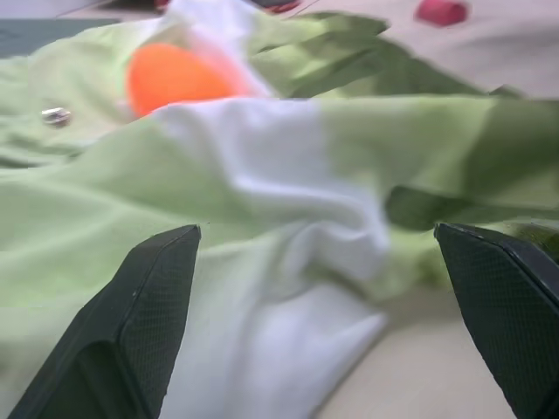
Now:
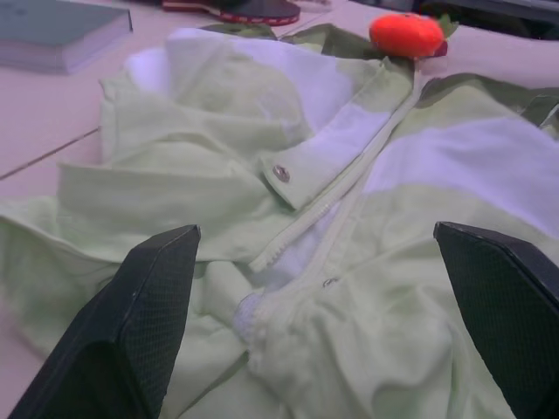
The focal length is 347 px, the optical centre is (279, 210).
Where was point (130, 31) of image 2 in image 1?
hidden
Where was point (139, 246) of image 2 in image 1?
on the gripper
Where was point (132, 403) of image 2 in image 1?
on the gripper
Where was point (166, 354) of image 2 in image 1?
on the gripper
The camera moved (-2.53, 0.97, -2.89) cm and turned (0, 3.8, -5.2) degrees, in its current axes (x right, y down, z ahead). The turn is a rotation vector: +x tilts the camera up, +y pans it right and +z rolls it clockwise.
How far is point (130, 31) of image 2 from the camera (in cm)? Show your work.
In image 1: hidden, so can't triangulate
Estimated depth ~ 41.1 cm
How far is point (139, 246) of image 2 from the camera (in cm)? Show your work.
In image 1: it moves with the camera, so can't triangulate
Estimated depth ~ 8.0 cm
